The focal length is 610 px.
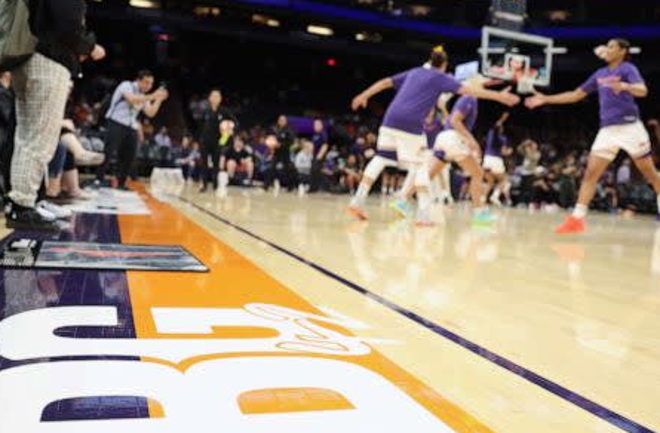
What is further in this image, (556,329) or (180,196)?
(180,196)

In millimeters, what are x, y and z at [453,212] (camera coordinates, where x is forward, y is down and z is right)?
(8786, -55, 1768)

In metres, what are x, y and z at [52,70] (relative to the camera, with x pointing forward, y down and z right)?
(2.87, -0.70, -1.34)

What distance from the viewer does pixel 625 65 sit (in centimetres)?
541

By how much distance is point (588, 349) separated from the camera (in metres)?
1.56

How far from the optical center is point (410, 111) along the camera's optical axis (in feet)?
18.3

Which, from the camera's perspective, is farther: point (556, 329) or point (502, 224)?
point (502, 224)

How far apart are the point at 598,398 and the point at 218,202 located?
5.89 meters

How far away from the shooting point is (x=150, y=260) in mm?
2374

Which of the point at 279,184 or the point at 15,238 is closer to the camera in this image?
the point at 15,238

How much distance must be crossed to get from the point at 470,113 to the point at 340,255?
460cm

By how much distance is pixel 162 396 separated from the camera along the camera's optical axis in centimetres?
100

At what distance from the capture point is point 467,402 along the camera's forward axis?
1.12 meters

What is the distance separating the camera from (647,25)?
23.2 m

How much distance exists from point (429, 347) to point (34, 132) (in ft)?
7.68

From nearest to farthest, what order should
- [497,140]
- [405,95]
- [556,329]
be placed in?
1. [556,329]
2. [405,95]
3. [497,140]

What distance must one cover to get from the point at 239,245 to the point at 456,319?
1.60m

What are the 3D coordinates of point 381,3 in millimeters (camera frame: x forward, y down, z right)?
(24789, -8725, 2118)

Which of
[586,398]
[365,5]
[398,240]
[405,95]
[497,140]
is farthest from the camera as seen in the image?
[365,5]

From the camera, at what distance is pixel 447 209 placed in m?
9.62

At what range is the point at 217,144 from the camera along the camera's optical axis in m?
9.30

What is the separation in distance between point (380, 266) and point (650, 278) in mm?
1403

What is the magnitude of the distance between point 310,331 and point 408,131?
437cm
